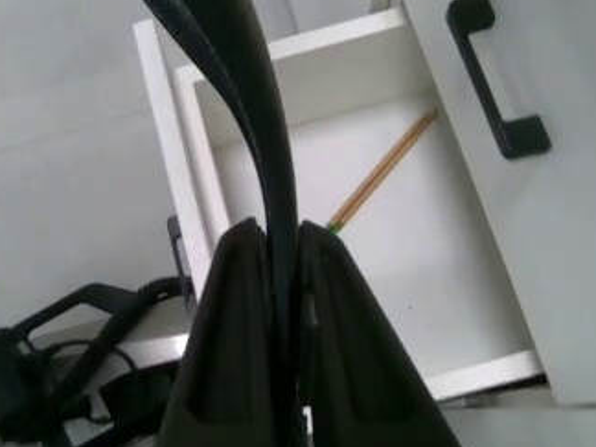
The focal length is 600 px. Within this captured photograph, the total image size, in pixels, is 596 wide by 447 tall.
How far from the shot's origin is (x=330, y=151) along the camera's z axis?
0.629 meters

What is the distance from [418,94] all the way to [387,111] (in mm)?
36

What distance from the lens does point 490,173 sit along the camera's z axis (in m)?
0.410

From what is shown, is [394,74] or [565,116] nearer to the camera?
[565,116]

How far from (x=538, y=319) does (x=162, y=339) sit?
0.509 meters

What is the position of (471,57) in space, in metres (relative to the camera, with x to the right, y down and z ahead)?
(0.094, -0.091, 0.345)

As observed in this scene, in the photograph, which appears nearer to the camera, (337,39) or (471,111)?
(471,111)

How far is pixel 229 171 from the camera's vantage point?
0.624 m

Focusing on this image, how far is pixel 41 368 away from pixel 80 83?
600mm

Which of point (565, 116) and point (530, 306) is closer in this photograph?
point (565, 116)

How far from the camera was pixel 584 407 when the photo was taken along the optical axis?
371 millimetres

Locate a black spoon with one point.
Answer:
(240, 76)

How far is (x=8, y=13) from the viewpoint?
1158 millimetres

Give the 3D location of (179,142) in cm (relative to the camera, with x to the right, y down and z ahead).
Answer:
(-9.3, -6.2, 45.8)

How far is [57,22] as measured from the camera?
113.8 centimetres

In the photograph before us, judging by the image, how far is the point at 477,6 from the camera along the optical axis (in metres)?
0.351

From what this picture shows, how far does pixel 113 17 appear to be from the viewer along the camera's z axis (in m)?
1.125

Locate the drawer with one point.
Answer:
[460,276]

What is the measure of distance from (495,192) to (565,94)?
0.377 ft
